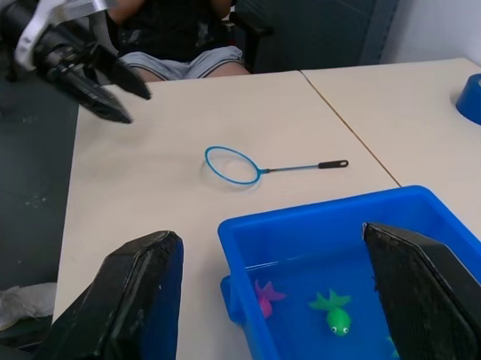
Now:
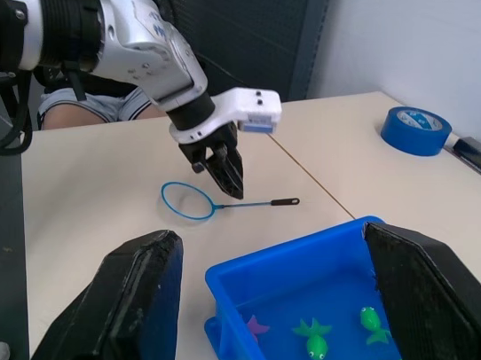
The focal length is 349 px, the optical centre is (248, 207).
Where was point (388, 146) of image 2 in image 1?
[463, 119]
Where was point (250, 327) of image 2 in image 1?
[265, 294]
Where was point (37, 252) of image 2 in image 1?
[80, 197]
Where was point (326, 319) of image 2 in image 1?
[347, 293]
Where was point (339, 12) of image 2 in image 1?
out of view
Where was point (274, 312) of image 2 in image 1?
[295, 279]
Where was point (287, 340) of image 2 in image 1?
[304, 310]
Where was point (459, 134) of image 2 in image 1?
out of view
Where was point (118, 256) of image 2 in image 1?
on the gripper
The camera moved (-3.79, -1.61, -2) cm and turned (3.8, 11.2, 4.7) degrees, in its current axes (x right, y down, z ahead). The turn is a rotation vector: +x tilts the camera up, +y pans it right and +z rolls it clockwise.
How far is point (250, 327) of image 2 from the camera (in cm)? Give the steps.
In image 1: (265, 294)
Lens distortion: small
Corrected for the turn = (265, 294) rotated by (-3.8, -11.2, -4.7) degrees = (204, 321)
Disparity in x = 204 − 250 = -46 px
Pixels from centre = 204 − 248 = -44 px
Depth = (focal length × move right − pixels from centre × move ahead) ÷ disparity = (349 × (-3.79) − (-44) × (-2)) ÷ (-46) = (-1322.71 − 88) ÷ (-46) = -1410.71 ÷ (-46) = 30.7 cm
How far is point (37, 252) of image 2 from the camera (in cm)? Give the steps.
In image 1: (80, 197)
Lens distortion: small
Corrected for the turn = (80, 197) rotated by (-3.8, -11.2, -4.7) degrees = (-14, 239)
Disparity in x = -14 − 37 = -51 px
Pixels from centre = -14 − 248 = -262 px
Depth = (focal length × move right − pixels from centre × move ahead) ÷ disparity = (349 × (-3.79) − (-262) × (-2)) ÷ (-51) = (-1322.71 − 524) ÷ (-51) = -1846.71 ÷ (-51) = 36.2 cm
